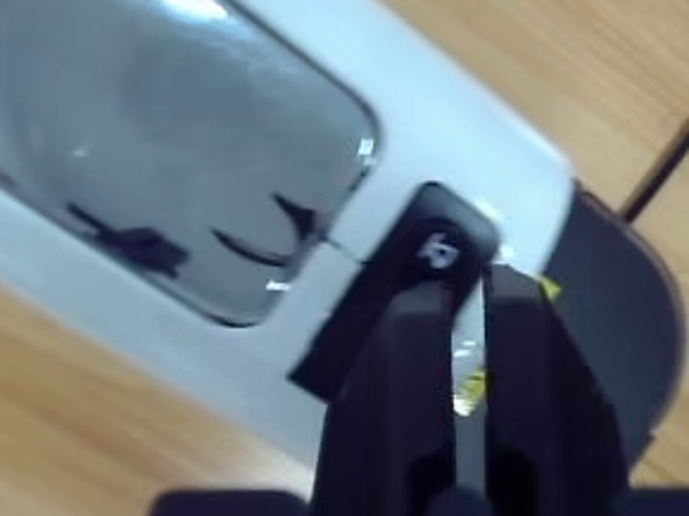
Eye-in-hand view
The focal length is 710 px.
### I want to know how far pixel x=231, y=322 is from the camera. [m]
Pixel x=231, y=322 sits about 0.138 m away.

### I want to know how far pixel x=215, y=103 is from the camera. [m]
Pixel x=215, y=103 sits about 0.133 m away.

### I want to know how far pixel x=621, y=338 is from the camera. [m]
Pixel x=621, y=338 sits about 0.191 m away.

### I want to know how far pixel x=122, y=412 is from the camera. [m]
Pixel x=122, y=412 sits about 0.356 m away.

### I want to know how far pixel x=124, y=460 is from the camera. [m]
Pixel x=124, y=460 sits about 0.357 m away.

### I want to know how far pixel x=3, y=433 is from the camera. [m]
Pixel x=3, y=433 sits about 0.354 m away.

